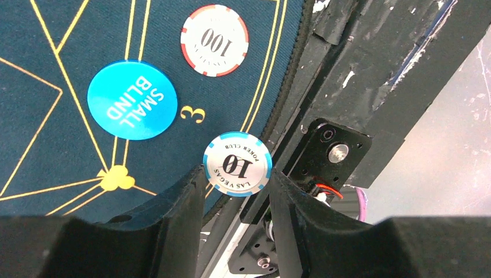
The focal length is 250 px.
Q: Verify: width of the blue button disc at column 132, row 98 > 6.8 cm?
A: No.
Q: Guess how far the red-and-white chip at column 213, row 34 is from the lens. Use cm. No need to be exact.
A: That's 14 cm.
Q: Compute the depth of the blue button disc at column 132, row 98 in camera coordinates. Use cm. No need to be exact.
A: It's 15 cm away.
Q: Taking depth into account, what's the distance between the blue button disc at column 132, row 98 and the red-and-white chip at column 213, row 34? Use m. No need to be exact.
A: About 0.06 m.
